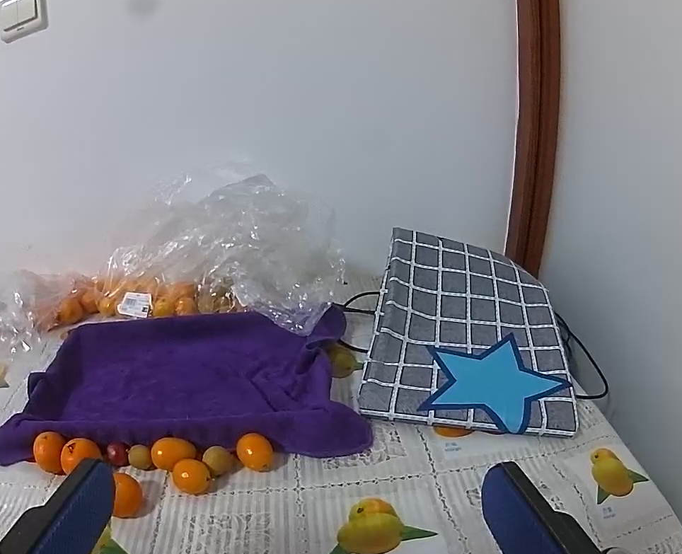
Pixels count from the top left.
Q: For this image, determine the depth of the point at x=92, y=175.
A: Its depth is about 24.4 in.
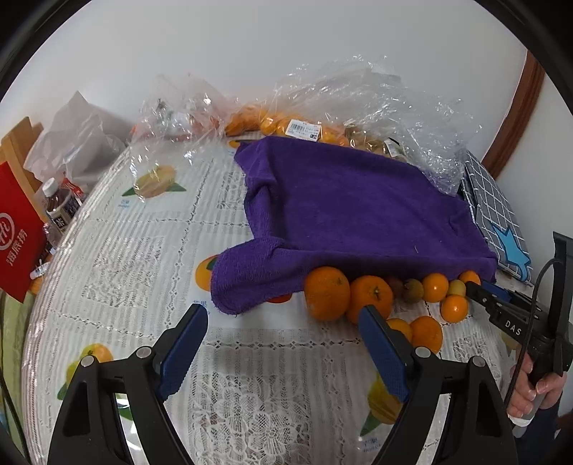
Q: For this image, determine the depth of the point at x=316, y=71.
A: Its depth is about 12.7 in.
